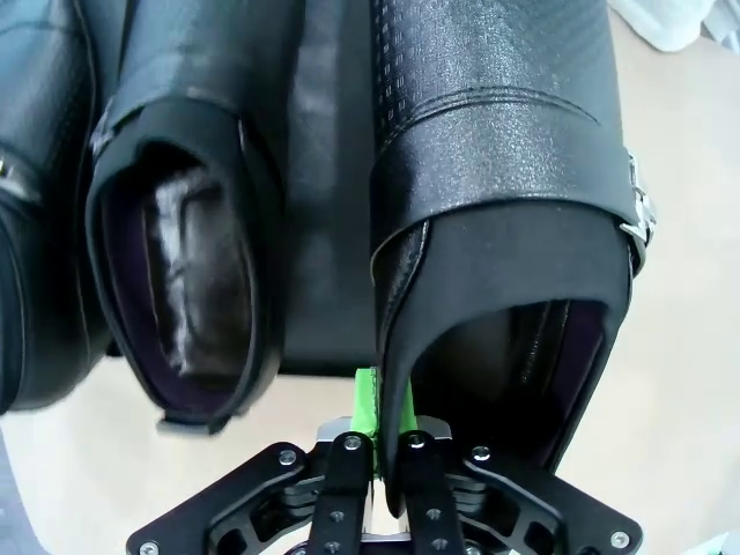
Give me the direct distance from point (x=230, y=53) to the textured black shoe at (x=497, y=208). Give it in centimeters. 10.7 cm
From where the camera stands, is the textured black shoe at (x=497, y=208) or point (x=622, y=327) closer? The textured black shoe at (x=497, y=208)
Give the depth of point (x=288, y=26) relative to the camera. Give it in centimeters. 14.8 cm
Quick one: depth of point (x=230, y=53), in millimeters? 124 mm
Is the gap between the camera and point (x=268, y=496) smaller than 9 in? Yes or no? Yes
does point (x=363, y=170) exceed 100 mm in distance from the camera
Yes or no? Yes
